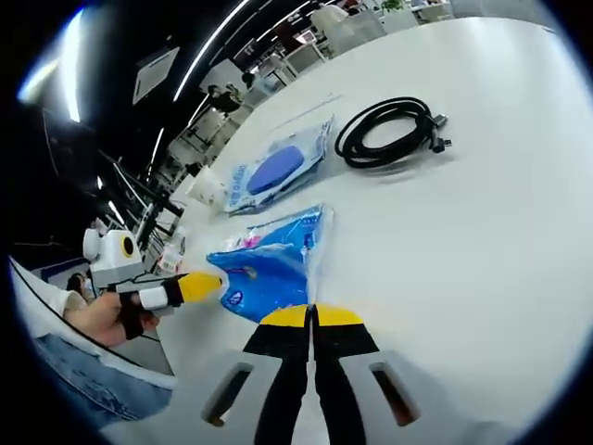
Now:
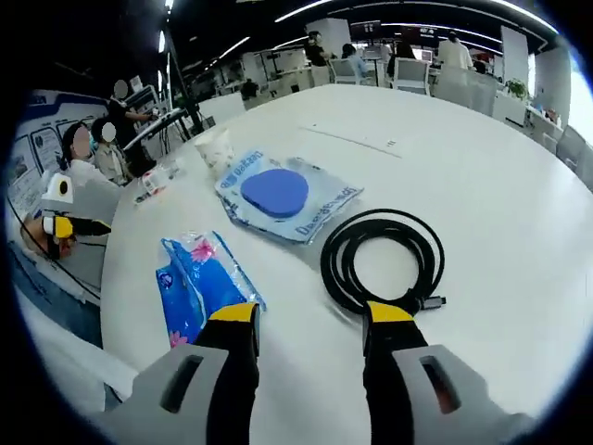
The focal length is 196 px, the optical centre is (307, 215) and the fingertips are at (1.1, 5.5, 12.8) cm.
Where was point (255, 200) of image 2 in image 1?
[265, 184]
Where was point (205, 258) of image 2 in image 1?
[254, 245]
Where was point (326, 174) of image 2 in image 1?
[301, 132]
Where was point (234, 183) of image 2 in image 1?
[239, 195]
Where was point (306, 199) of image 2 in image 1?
[301, 151]
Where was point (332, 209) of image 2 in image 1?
[322, 137]
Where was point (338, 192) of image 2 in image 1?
[319, 131]
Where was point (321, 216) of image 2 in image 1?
[320, 145]
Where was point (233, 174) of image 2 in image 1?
[234, 192]
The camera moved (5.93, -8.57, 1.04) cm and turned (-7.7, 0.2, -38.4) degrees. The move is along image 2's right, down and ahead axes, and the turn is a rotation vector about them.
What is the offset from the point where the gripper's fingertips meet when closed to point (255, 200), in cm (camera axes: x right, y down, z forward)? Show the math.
In image 1: (265, 184)
Lens distortion: small
With the camera's turn undone = (265, 184) rotated by (7.7, -0.2, 38.4) degrees = (301, 137)
Shift in y = 137 - 200 = -63 px
Pixels from centre = 137 - 215 = -78 px
Depth = (focal length * move down - pixels from centre * move ahead) / shift = (196 * (-8.57) - (-78) * 1.04) / (-63) = (-1679.72 - (-81.12)) / (-63) = -1598.6 / (-63) = 25.4 cm
Right of the camera ~ -7.0 cm
Down from the camera ~ -2.0 cm
From the fingertips = (right, down, depth) - fingertips = (-7.0, -2.0, 25.4) - (1.1, 5.5, 12.8) = (-8.1, -7.5, 12.6) cm
Between the fingers? no
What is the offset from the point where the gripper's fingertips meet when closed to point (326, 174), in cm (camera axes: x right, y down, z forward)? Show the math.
In image 1: (301, 132)
Lens distortion: too large to triangulate
Depth ~ 25.3 cm
Right of the camera = (x - centre x) * depth / focal length = (326 - 307) * 25.3 / 196 = 2.5 cm
Down from the camera = (y - centre y) * depth / focal length = (174 - 215) * 25.3 / 196 = -5.3 cm
From the fingertips = (right, down, depth) - fingertips = (2.5, -5.3, 25.3) - (1.1, 5.5, 12.8) = (1.4, -10.8, 12.5) cm
Between the fingers? no
